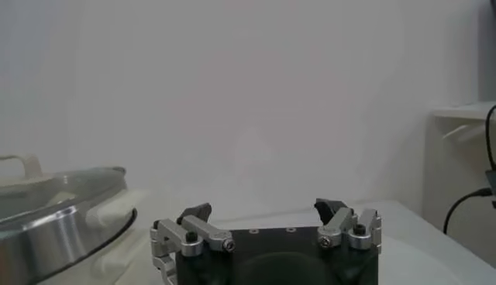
Q: If you measured the white handle at (116,207) with a tape, what would you get along its longest side? I need it in inches.
A: ~3.6 inches
Q: Estimate the camera's range to the white handle at (116,207). I need it in inches.
A: ~13.0 inches
